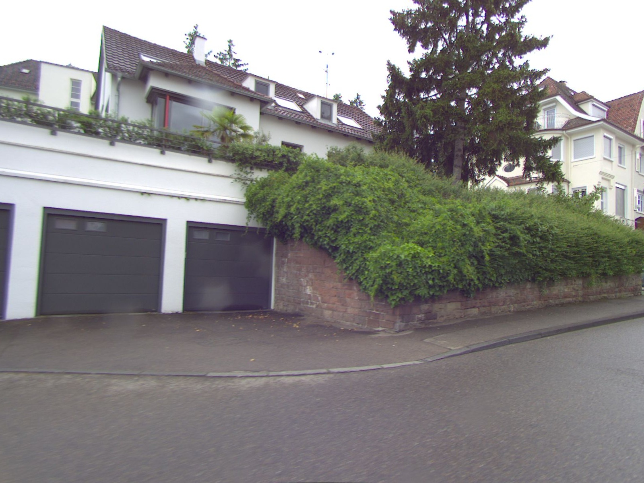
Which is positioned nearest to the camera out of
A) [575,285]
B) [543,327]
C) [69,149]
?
[543,327]

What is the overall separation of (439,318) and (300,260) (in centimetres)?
412

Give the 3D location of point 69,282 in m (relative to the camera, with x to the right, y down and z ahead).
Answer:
(-5.89, 0.91, 9.33)

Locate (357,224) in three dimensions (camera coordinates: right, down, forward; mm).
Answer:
(750, -338, 8361)

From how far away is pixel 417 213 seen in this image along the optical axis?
893 centimetres

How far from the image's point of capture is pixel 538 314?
8.55 metres

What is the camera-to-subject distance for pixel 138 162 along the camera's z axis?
10.3 metres

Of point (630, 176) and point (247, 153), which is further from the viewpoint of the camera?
point (630, 176)

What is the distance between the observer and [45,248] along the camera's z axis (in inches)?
359

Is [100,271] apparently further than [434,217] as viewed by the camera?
Yes

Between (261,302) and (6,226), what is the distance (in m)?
6.35

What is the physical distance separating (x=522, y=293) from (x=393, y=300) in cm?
429

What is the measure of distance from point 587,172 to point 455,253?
27.2m

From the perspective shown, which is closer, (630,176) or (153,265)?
(153,265)

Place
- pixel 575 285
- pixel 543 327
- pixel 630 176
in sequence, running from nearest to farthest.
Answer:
pixel 543 327, pixel 575 285, pixel 630 176

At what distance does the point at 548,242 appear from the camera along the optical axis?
31.7ft

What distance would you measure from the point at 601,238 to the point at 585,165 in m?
21.2

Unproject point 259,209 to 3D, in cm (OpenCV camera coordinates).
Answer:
(-166, -80, 1051)

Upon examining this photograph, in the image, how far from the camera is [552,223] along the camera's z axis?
32.7 feet

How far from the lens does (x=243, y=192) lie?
10.9 meters

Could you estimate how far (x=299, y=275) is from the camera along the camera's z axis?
10.6 m

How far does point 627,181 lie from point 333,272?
33.3 metres

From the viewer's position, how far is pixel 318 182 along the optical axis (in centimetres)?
904
